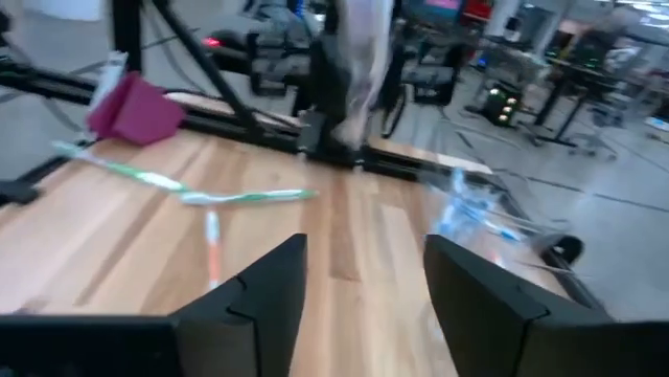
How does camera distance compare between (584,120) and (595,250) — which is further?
(584,120)

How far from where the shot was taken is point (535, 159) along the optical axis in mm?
3987

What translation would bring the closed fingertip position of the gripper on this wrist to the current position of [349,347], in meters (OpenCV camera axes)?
(0.004, 0.135, 0.221)

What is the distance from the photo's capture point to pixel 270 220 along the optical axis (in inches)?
18.08

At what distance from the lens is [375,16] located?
0.892ft

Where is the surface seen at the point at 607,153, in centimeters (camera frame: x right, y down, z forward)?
(390.7, -52.0, 481.3)

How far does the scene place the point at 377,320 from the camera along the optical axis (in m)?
0.37

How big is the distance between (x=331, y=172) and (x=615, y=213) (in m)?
3.76

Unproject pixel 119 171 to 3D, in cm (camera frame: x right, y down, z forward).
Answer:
(-29.3, -2.5, 45.9)

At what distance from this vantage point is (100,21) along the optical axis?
3.89 meters

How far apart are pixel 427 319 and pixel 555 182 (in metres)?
3.80

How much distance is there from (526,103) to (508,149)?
133.6 cm

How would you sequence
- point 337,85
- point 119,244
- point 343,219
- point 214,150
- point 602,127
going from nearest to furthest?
point 337,85, point 119,244, point 343,219, point 214,150, point 602,127

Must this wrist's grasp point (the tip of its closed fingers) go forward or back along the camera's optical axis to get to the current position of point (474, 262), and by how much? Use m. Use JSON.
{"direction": "back", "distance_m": 0.026}

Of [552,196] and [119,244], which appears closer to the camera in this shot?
[119,244]

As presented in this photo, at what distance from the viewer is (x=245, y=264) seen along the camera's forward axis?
38.4 cm

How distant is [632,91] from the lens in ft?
14.98

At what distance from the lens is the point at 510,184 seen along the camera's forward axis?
2.397 feet

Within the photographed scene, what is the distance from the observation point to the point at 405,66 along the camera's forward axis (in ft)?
0.95

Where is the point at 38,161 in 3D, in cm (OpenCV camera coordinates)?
(-38.3, -3.6, 43.5)

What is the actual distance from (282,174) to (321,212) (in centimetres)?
10.8

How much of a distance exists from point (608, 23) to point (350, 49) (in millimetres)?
5667

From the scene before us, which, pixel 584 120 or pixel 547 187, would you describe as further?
pixel 584 120

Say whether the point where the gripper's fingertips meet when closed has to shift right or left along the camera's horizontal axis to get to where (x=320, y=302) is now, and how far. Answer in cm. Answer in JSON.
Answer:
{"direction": "left", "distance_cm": 2.6}

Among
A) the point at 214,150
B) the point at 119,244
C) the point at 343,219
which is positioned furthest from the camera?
the point at 214,150

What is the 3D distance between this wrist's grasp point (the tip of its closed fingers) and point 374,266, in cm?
34.0

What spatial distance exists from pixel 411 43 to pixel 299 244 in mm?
247
